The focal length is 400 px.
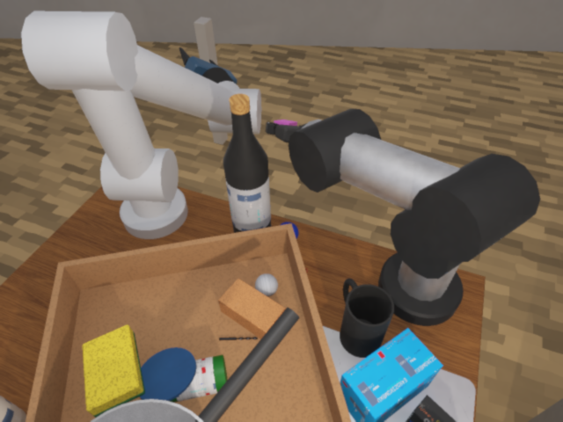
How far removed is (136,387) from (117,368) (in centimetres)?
4.3

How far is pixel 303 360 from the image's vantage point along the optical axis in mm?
624

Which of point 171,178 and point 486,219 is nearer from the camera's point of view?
point 486,219

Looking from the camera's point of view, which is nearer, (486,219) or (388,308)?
(486,219)

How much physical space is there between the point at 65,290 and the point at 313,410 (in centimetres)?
43.6

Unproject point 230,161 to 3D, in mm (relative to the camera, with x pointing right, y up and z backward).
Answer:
(-82, 80, -646)

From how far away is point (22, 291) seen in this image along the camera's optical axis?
2.360ft

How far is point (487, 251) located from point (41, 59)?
1.690 metres

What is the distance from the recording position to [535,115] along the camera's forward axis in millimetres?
2336

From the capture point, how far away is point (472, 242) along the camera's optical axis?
0.471 metres

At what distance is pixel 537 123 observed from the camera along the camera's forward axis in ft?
7.489

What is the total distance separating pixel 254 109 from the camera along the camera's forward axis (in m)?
0.869

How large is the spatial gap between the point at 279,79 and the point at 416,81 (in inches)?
35.36

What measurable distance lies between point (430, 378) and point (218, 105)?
600 millimetres

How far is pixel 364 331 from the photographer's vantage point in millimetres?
567

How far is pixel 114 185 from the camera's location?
71.3 centimetres

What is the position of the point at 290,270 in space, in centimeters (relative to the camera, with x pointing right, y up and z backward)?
(1.7, -11.0, -73.9)

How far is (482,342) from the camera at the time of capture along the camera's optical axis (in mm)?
1406

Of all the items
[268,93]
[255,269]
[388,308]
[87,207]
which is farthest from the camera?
[268,93]

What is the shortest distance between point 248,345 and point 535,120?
92.93 inches

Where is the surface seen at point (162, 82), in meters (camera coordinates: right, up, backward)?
(-0.190, 0.206, -0.639)

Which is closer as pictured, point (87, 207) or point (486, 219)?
point (486, 219)

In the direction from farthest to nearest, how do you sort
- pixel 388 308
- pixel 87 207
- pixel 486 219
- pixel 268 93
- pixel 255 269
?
pixel 268 93 > pixel 87 207 > pixel 255 269 > pixel 388 308 > pixel 486 219
